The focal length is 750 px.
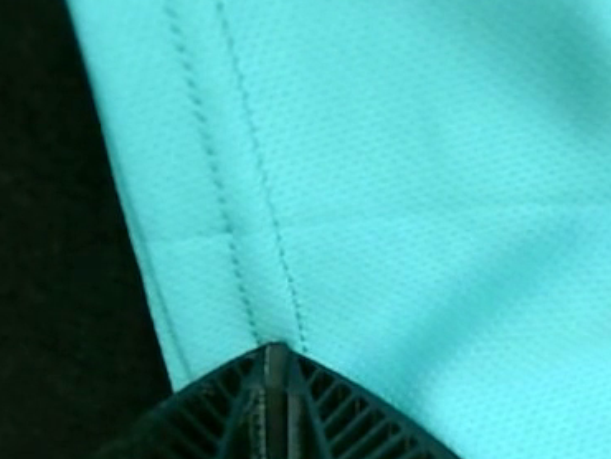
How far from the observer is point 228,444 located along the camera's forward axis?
10.5 cm

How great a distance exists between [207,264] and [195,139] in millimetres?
23

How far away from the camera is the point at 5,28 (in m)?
0.145

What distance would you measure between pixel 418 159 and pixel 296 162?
23 mm

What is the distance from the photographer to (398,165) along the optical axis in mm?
142

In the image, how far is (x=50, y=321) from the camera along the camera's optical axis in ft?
0.511

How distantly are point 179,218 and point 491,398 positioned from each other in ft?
0.222

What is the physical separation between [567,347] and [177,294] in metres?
0.075

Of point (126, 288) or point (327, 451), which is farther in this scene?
point (126, 288)

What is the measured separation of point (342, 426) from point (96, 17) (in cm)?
8.4

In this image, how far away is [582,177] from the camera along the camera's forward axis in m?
0.144

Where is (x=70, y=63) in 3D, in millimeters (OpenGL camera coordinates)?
(-44, 31, -145)

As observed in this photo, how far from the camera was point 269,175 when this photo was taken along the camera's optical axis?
13.9 centimetres

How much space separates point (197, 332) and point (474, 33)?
0.077m

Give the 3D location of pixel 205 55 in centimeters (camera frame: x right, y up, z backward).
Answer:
(-1.8, 3.1, -13.8)

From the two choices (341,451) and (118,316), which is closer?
(341,451)

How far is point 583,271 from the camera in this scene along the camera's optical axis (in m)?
0.143

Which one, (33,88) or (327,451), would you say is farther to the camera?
(33,88)

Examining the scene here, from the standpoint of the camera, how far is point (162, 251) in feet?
0.461

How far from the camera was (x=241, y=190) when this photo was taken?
13.9 centimetres

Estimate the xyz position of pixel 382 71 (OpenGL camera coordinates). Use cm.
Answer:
(1.5, 3.0, -14.2)
